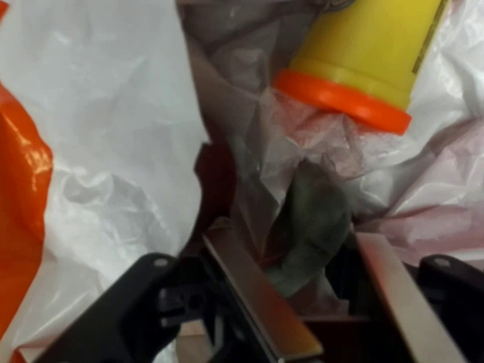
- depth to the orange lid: 122mm
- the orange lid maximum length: 47mm
